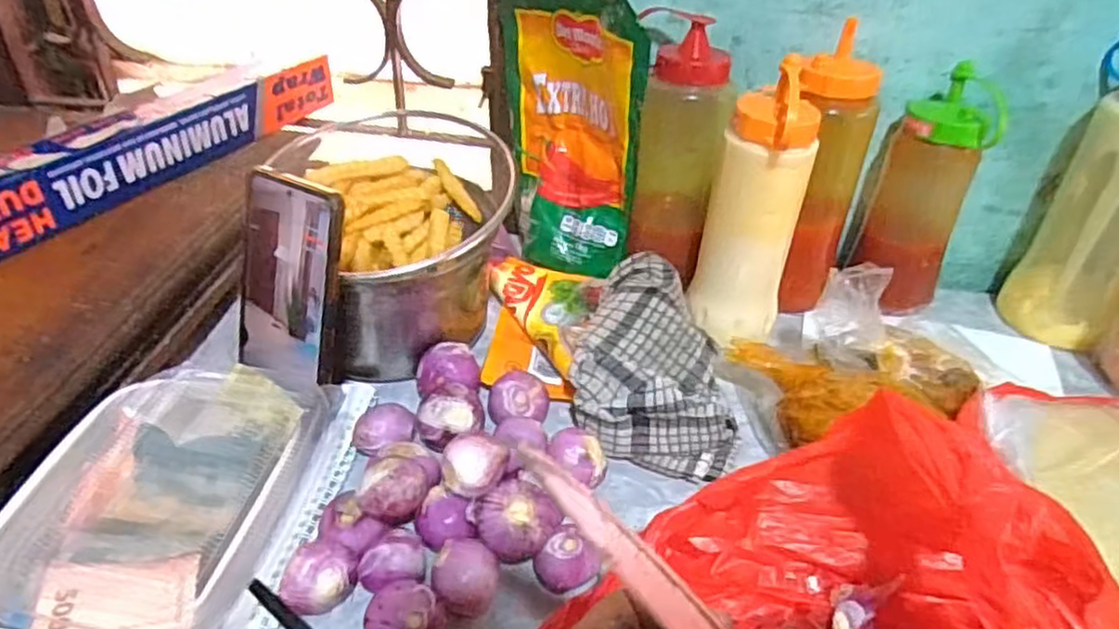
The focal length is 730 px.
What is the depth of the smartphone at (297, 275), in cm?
46.3
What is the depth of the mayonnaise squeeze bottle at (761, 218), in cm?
54.6
